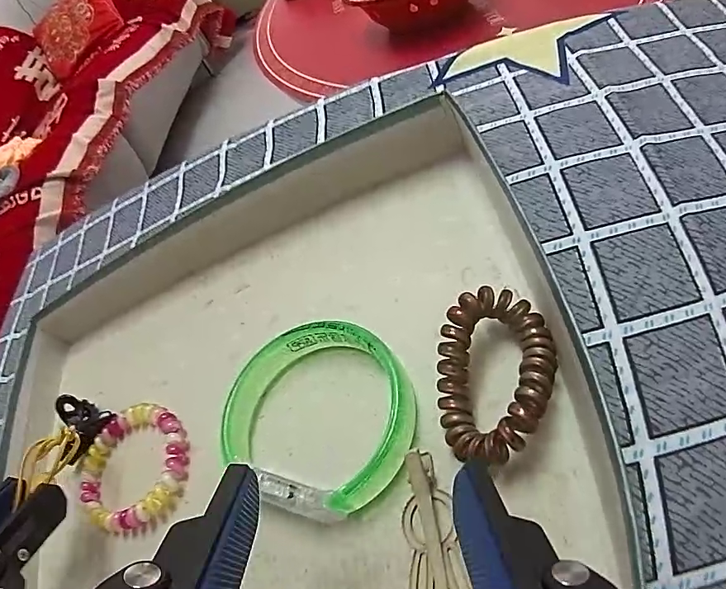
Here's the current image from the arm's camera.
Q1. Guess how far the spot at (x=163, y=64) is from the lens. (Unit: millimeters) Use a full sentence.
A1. Measured from the camera, the spot at (x=163, y=64) is 1495 millimeters away.

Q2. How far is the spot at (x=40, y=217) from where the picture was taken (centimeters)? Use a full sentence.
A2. The camera is separated from the spot at (x=40, y=217) by 93.5 centimeters.

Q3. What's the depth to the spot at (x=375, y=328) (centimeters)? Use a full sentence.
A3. From the viewpoint of this photo, the spot at (x=375, y=328) is 20.0 centimeters away.

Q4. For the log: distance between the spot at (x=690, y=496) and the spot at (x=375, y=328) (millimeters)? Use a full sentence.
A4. The real-world distance between the spot at (x=690, y=496) and the spot at (x=375, y=328) is approximately 130 millimeters.

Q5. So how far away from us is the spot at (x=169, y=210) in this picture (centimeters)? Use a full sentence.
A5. From the lens, the spot at (x=169, y=210) is about 34.6 centimeters away.

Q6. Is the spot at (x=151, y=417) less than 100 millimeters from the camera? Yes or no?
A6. No.

